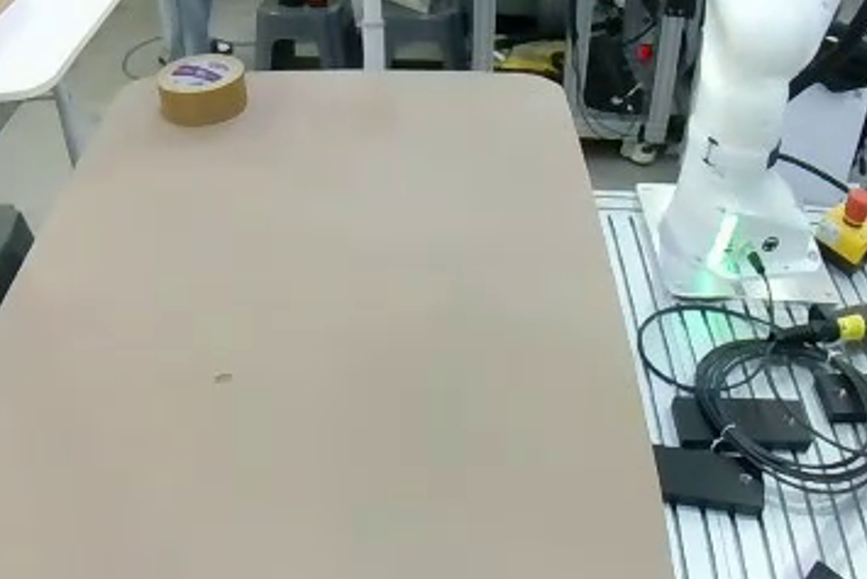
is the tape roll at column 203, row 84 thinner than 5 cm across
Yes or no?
No.

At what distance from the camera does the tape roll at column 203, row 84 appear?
105 cm.

